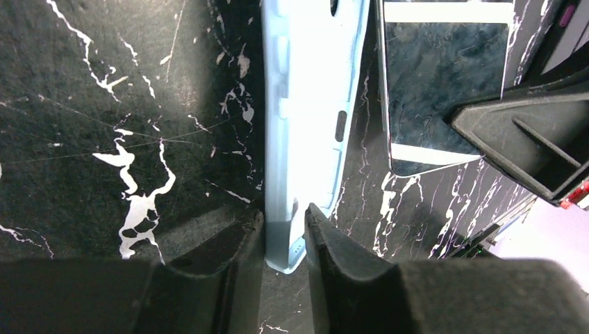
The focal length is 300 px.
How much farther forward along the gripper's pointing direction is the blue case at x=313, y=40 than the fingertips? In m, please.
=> 0.030 m.
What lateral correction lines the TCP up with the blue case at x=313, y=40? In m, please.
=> 0.012 m to the right.
